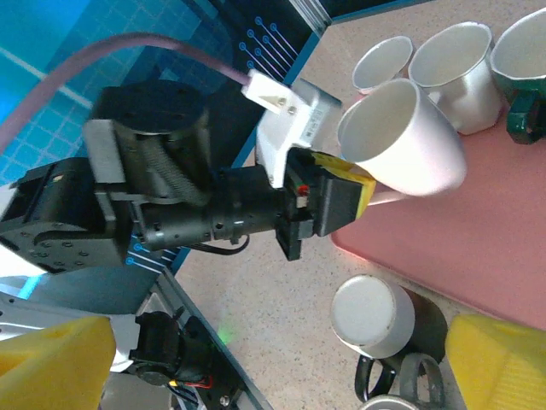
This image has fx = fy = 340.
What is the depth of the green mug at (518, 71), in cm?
32.3
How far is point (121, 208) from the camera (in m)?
0.235
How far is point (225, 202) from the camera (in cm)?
25.1
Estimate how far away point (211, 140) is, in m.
0.787
